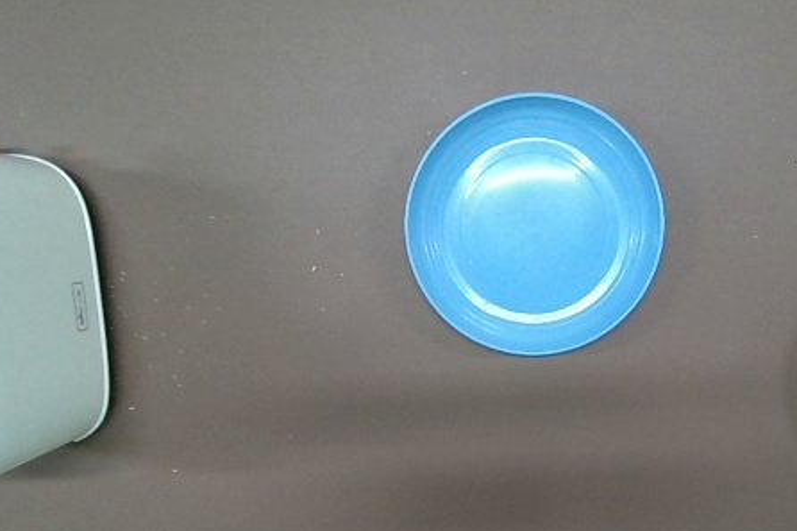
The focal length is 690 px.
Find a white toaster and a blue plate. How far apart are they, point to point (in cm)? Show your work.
White toaster: at (11, 360), depth ~ 45.1 cm
Blue plate: at (535, 208), depth ~ 54.5 cm
Gap in the image plane ~ 36.9 cm
Depth gap = 54.5 - 45.1 = 9.4 cm
Distance = sqrt(gap in the image plane**2 + depth gap**2) = sqrt(36.9**2 + 9.4**2) = 38.1 cm
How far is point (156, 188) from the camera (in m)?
0.553
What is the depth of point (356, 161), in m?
0.547
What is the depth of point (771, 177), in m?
0.543
